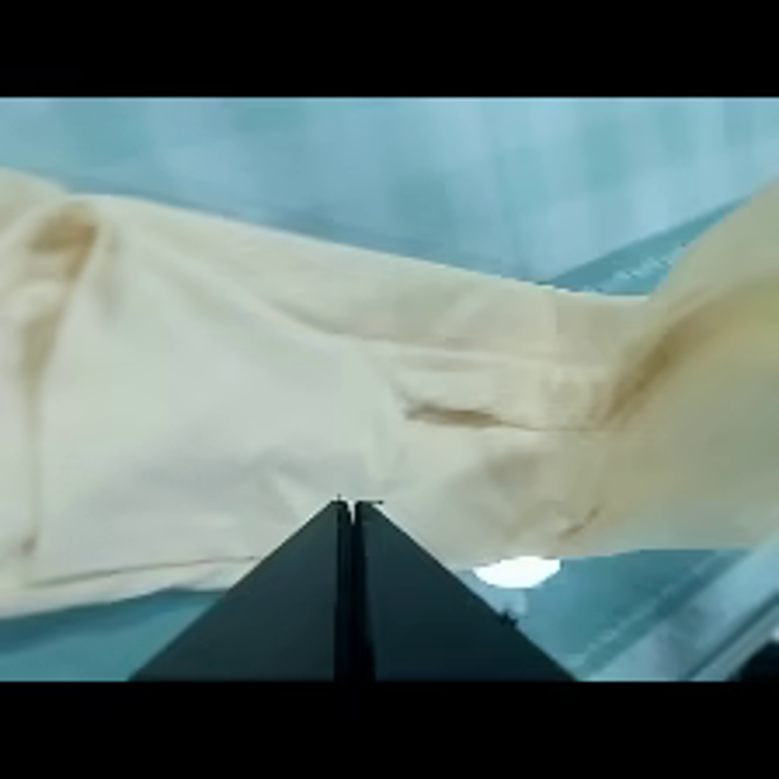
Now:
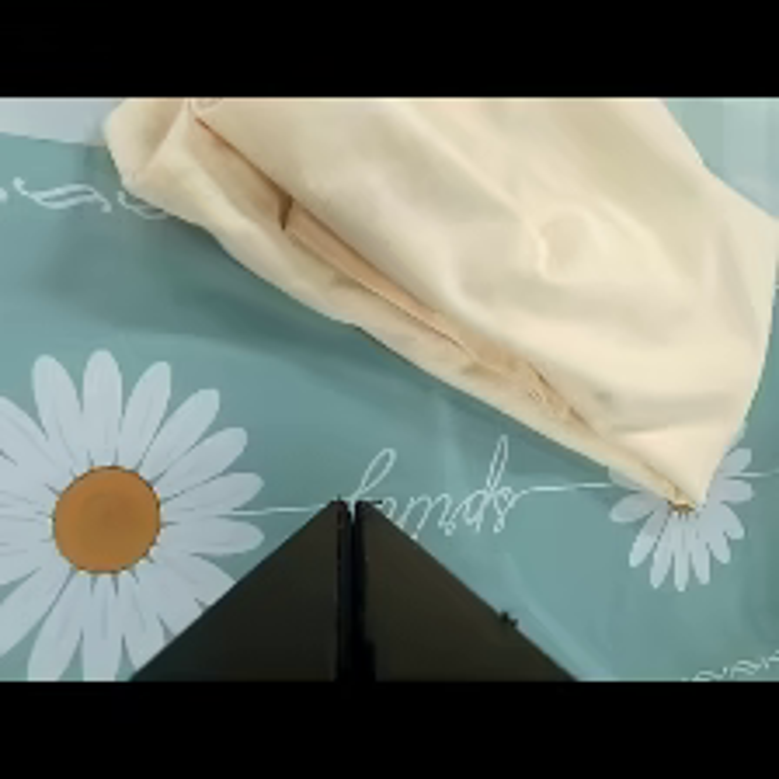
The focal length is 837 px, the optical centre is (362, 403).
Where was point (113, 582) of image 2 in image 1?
out of view
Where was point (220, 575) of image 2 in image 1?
out of view
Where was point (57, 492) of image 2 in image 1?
out of view
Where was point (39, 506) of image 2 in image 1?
out of view
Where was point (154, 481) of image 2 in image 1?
out of view
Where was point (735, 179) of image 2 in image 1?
[472, 246]
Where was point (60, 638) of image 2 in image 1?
out of view
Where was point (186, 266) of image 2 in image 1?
out of view
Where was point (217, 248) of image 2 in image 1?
out of view
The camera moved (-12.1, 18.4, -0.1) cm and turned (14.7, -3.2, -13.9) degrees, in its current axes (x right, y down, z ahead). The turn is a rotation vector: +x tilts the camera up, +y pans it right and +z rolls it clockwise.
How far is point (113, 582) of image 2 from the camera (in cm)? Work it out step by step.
Match in image 1: out of view, so can't triangulate
Depth ~ 29.9 cm
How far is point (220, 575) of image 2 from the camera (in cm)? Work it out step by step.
Match in image 1: out of view, so can't triangulate
Depth ~ 32.0 cm
